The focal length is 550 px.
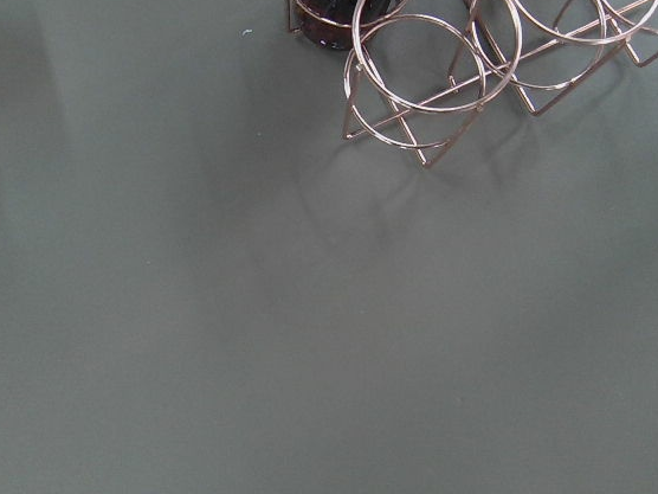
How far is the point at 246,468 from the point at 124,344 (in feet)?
0.384

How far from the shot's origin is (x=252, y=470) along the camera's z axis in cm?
36.6

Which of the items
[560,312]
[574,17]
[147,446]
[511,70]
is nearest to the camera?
[511,70]

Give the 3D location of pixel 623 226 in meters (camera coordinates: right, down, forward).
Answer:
(0.211, -0.014, 0.401)

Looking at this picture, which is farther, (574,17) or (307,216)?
(574,17)

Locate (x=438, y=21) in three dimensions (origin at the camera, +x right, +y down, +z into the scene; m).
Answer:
(0.072, -0.147, 0.362)

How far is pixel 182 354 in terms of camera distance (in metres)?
0.373

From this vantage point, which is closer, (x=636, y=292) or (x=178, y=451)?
(x=178, y=451)

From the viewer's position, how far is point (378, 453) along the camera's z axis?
14.63 inches

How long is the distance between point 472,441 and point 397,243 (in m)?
0.143

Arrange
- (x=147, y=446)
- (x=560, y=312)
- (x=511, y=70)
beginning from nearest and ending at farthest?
(x=511, y=70), (x=147, y=446), (x=560, y=312)

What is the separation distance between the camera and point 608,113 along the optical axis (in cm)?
41.2

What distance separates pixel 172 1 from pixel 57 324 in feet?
0.816

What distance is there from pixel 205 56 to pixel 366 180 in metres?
0.151

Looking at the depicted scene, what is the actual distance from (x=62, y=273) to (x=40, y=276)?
15mm

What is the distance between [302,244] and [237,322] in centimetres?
7.0

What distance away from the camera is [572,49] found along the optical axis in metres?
0.418

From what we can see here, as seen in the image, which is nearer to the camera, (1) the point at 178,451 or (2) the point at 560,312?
(1) the point at 178,451

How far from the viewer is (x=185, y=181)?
0.389 meters

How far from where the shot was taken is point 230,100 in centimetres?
39.9

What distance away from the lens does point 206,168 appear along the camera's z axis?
1.285 ft

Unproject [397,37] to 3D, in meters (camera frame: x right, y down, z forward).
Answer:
(0.051, -0.157, 0.412)

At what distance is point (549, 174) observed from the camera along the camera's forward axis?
0.404 meters
